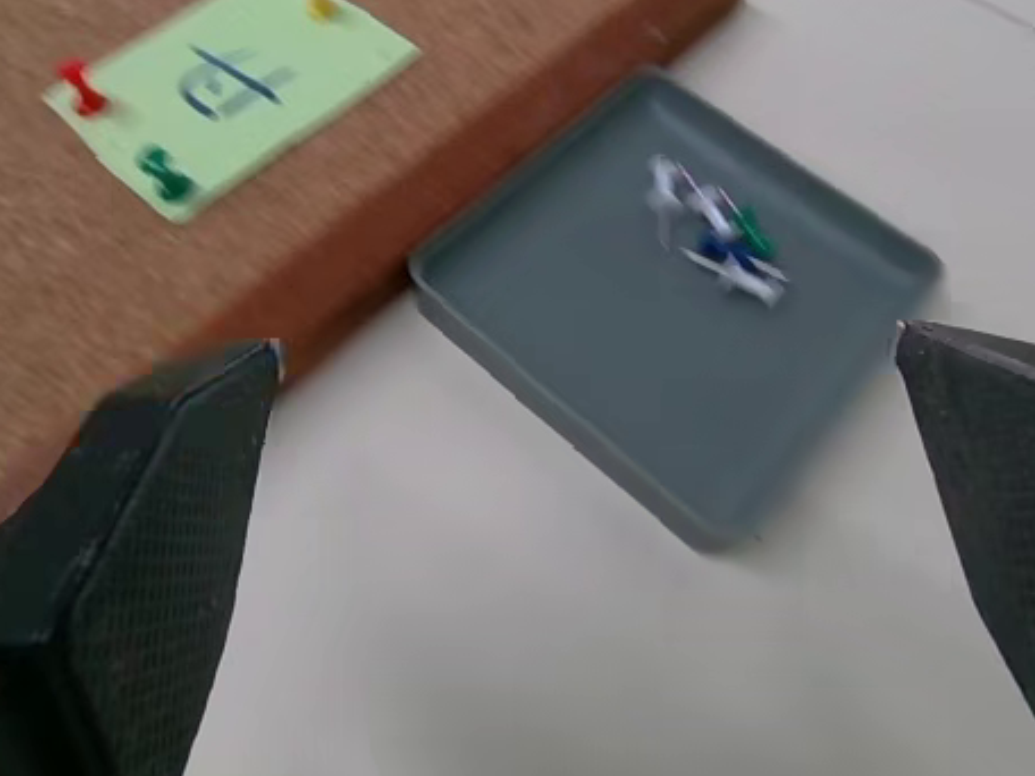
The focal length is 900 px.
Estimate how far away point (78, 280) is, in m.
0.190
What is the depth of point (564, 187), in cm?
21.9
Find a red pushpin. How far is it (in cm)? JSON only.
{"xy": [89, 100], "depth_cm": 20.9}
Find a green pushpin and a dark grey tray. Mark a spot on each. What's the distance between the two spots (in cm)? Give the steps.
Green pushpin: pixel (155, 162), depth ≈ 20.2 cm
Dark grey tray: pixel (688, 389), depth ≈ 19.6 cm
Offset across the image ≈ 13.0 cm
Depth offset = 20.2 − 19.6 = 0.6 cm
Distance = √(offset across the image² + depth offset²) = √(13.0² + 0.6²) = 13.0 cm
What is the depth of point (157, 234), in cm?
19.6
